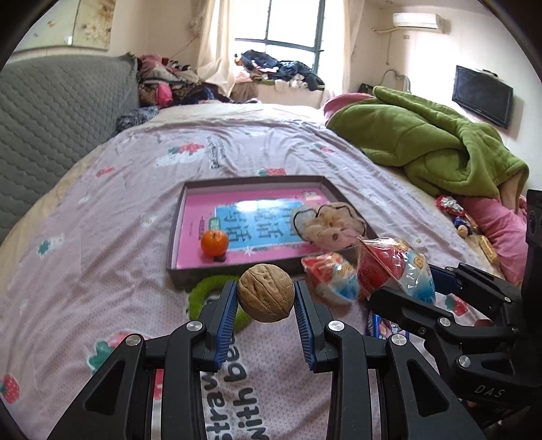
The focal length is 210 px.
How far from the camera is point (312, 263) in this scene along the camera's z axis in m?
0.228

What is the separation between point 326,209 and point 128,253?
0.310m

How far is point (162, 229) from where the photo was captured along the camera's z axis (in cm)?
31.6

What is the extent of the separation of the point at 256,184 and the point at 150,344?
387mm

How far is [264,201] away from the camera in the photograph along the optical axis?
0.400 m

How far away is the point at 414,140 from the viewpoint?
1.751 ft

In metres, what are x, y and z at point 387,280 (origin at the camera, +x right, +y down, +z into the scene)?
(0.072, 0.029, 0.108)

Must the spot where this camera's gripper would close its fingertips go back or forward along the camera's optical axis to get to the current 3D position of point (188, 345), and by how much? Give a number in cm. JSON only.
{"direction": "back", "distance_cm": 6.4}

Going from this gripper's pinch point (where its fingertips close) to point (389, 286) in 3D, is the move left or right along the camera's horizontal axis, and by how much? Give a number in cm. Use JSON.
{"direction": "right", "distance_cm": 7.3}

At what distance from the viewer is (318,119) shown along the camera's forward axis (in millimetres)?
1064

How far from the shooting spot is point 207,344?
0.235ft

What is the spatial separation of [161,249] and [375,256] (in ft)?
0.929

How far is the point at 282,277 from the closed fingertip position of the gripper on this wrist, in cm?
2.4

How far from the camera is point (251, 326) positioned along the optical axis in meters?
0.207

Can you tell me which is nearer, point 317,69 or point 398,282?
point 398,282

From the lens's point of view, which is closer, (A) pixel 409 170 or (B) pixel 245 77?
(A) pixel 409 170

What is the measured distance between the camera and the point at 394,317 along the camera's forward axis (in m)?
0.098

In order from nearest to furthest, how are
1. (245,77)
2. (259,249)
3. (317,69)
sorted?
(259,249)
(245,77)
(317,69)

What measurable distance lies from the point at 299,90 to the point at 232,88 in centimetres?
94.7

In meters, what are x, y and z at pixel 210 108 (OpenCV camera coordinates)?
(-0.395, -0.858, 1.233)

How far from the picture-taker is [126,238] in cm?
28.6

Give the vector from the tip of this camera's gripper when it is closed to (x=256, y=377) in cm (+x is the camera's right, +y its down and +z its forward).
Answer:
(-1.1, 10.6, 3.6)

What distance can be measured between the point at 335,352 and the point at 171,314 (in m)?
0.204

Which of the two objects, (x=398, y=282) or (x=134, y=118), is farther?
(x=134, y=118)

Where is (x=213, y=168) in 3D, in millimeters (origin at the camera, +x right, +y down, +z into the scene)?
(-136, -160, 496)

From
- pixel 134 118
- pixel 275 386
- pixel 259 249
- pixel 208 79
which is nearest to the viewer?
pixel 275 386

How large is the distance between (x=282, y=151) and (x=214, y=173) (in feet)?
0.793
